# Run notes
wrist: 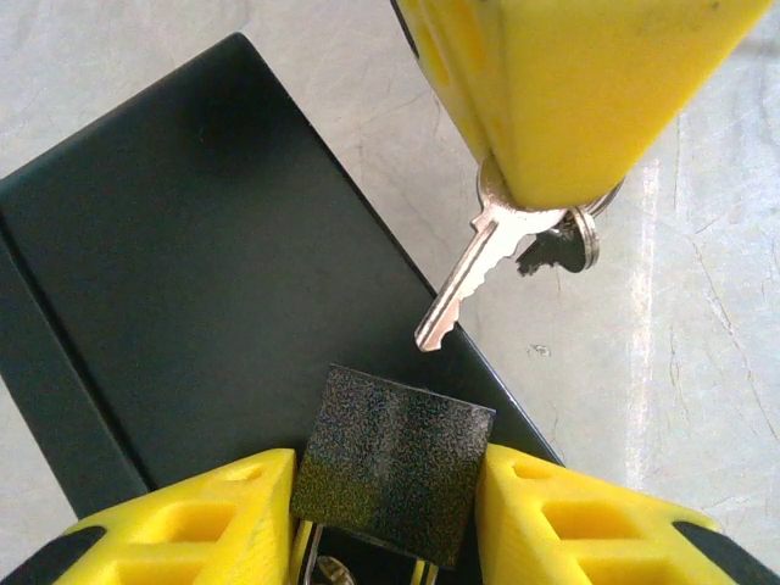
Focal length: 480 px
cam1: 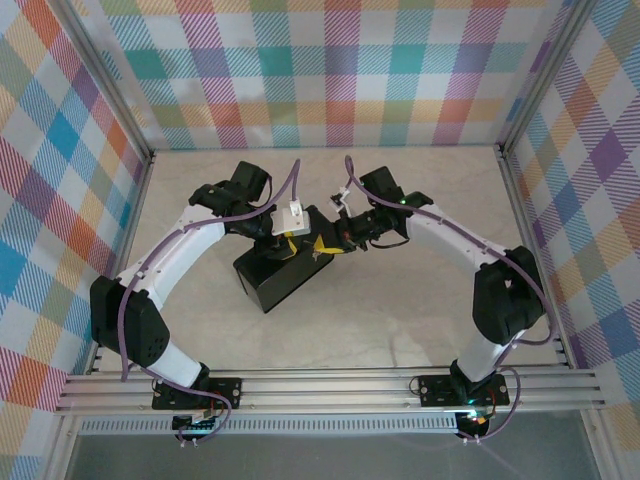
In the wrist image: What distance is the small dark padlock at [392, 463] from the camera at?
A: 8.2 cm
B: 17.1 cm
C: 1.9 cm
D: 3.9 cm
A

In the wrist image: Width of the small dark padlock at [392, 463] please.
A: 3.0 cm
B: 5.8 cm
A

